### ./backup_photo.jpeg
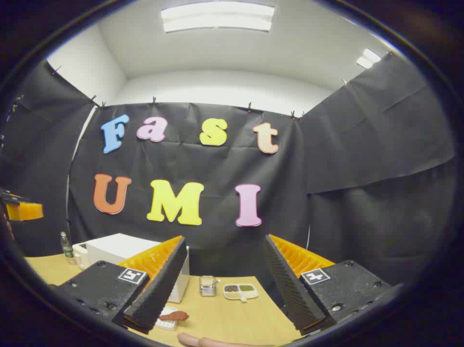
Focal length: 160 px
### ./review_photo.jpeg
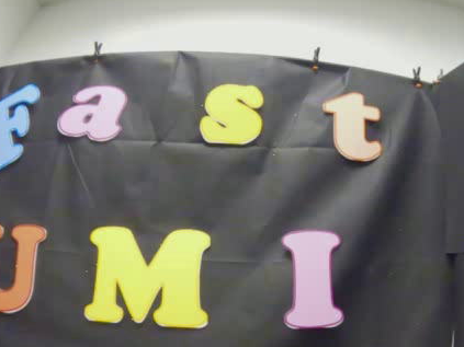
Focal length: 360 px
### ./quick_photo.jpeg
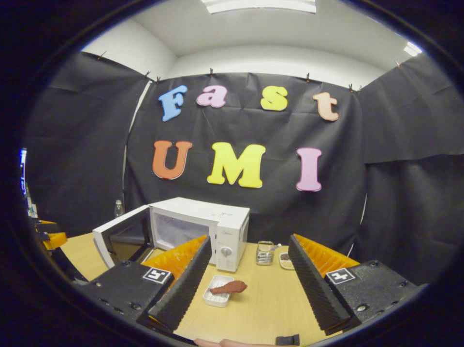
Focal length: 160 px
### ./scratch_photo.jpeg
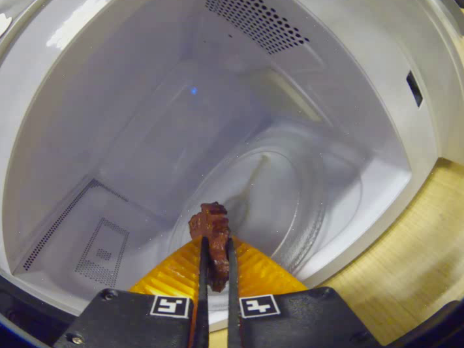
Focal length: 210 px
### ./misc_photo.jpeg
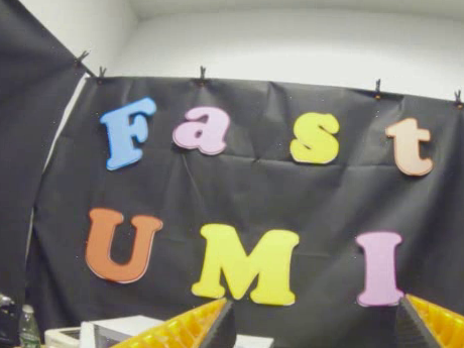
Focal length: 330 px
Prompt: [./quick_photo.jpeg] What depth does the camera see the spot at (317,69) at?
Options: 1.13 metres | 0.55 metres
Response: 1.13 metres

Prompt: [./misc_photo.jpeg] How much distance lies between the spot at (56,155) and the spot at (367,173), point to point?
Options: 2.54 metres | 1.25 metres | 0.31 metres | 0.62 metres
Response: 1.25 metres

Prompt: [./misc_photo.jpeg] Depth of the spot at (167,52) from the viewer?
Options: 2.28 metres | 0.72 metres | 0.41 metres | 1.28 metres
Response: 2.28 metres

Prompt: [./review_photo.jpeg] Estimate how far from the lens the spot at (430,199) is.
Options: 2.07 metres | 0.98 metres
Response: 0.98 metres

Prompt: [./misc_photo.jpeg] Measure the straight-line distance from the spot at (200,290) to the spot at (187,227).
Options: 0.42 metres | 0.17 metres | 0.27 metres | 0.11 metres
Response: 0.27 metres

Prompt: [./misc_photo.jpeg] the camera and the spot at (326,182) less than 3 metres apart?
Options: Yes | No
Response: Yes

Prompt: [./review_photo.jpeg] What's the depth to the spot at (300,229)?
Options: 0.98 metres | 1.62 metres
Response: 0.98 metres

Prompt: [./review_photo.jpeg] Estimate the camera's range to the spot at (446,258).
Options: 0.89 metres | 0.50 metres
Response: 0.89 metres

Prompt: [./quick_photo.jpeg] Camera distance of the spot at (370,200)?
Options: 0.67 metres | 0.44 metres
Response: 0.67 metres

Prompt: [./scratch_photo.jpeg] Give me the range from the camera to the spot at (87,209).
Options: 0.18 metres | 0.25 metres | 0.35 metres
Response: 0.25 metres

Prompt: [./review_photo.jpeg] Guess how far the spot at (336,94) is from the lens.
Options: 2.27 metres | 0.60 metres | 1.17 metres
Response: 1.17 metres

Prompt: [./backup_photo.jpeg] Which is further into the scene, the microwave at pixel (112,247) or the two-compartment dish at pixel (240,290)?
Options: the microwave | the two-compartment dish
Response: the two-compartment dish

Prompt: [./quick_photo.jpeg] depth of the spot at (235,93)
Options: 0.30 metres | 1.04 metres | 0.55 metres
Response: 1.04 metres

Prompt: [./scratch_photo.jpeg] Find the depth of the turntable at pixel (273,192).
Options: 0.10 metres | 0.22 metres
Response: 0.22 metres

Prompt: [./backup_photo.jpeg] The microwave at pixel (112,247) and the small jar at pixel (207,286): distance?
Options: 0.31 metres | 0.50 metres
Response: 0.50 metres

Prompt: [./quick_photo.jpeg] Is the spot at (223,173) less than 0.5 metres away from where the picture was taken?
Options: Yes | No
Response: No

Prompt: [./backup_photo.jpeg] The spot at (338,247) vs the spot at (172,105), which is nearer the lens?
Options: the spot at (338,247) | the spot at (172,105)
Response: the spot at (338,247)

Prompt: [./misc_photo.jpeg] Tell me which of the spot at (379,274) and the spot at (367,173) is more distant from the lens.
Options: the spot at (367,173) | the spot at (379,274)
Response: the spot at (367,173)

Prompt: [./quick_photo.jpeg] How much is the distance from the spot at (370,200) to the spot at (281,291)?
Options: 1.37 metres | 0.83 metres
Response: 0.83 metres

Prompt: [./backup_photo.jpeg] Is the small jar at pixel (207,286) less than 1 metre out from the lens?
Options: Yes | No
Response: Yes

